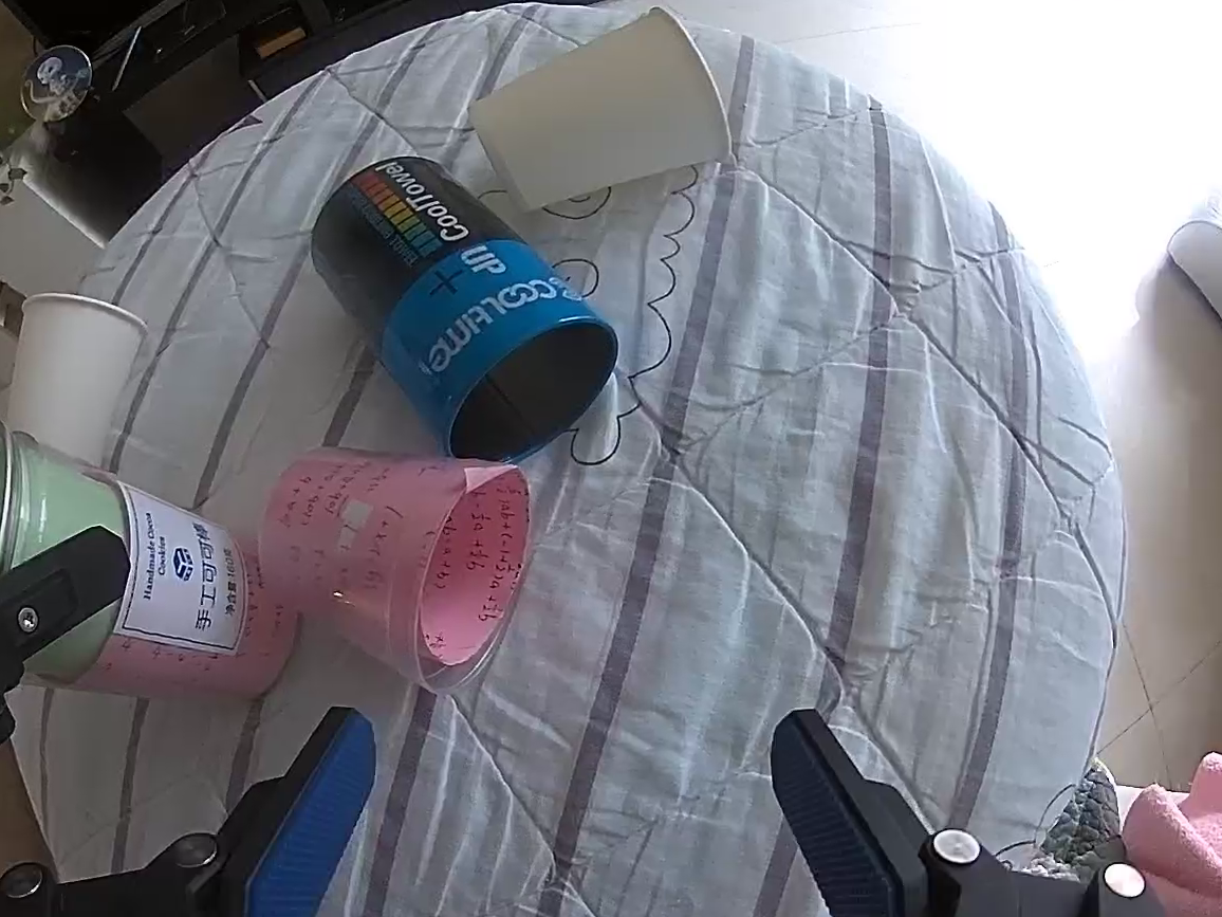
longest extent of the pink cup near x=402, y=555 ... 8.3 centimeters
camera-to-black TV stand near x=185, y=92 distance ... 127.1 centimeters
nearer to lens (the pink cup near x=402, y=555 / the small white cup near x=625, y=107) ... the pink cup
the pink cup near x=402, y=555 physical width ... 5.7 centimeters
